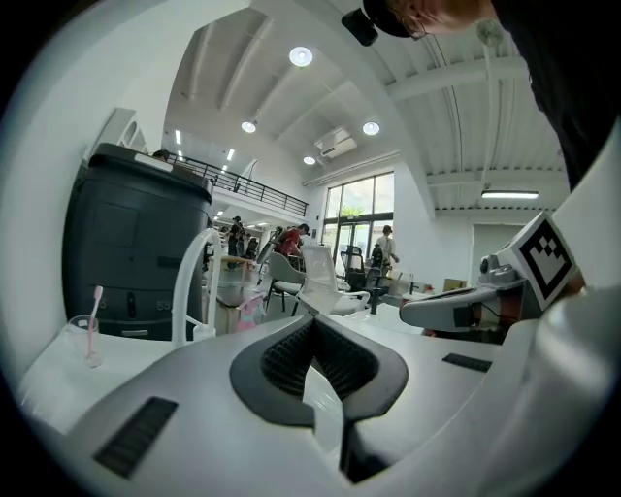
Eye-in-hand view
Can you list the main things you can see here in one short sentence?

I can see a gripper, a large dark case, a pink toothbrush in a clear cup, a curved white spout, chairs, several people, a balcony railing, tall windows and ceiling lights.

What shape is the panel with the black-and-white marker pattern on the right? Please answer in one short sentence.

It is a flat square, seen tilted so that it looks like a diamond.

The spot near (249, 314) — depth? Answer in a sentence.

The spot near (249, 314) is at a depth of 36 centimetres.

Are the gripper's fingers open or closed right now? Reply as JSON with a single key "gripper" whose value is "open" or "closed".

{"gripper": "open"}

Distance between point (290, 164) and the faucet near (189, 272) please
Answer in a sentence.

The estimated distance from the faucet near (189, 272) to point (290, 164) is 756 centimetres.

